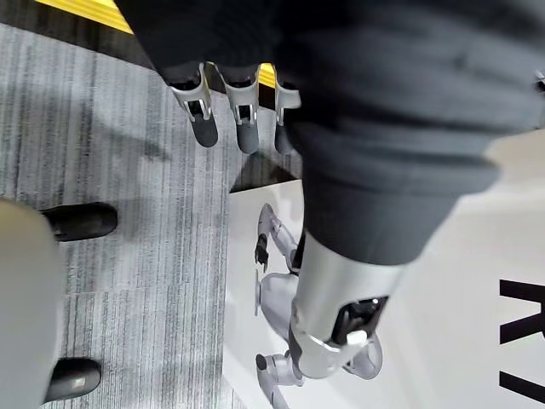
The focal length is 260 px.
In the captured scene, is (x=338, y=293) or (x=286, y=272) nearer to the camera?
(x=338, y=293)

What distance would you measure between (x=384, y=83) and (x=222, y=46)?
0.139 ft

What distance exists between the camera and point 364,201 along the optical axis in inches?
2.33

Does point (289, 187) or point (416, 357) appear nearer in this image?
point (416, 357)

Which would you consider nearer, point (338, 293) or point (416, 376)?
point (338, 293)

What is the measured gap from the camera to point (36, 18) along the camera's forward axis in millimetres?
464

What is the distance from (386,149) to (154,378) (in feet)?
2.33

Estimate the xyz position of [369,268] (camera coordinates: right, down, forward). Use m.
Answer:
(0.023, 0.015, 0.067)

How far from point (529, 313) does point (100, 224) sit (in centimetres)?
61.4

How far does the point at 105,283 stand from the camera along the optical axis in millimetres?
521

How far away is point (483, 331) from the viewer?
0.21m

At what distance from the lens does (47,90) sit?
18.55 inches

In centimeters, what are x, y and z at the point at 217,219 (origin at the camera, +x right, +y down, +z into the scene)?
(-15.7, 2.1, 62.9)

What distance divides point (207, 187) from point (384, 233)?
59.7cm

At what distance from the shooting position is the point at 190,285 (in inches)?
23.56

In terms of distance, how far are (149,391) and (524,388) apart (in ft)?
2.16

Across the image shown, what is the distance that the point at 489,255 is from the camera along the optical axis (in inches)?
8.36

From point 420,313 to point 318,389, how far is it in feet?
0.68

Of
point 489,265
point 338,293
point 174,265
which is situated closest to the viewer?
point 338,293

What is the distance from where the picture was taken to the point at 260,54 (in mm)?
64

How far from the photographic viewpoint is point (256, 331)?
52.4 centimetres

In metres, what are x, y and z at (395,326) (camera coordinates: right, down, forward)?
(0.122, 0.124, 0.275)

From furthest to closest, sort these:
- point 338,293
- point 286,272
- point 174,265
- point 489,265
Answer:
point 174,265
point 286,272
point 489,265
point 338,293
